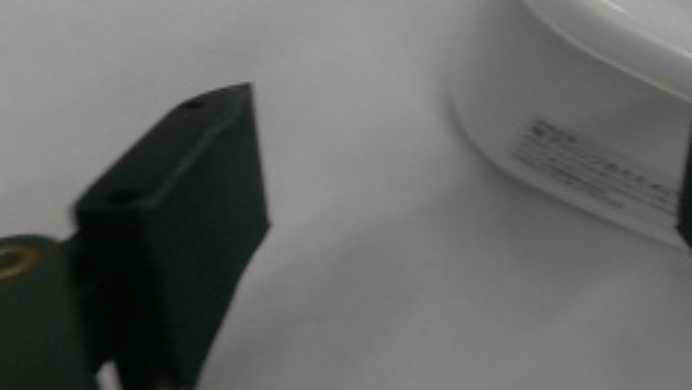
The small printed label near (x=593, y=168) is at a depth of 0.134 m.
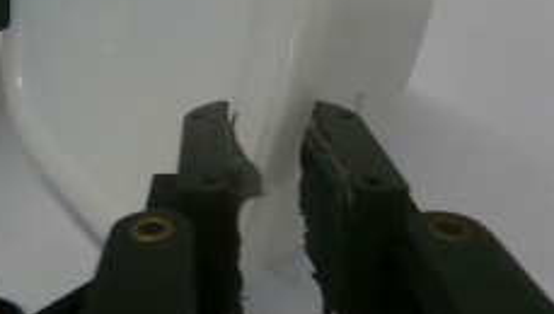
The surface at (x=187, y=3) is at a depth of 0.119 m.
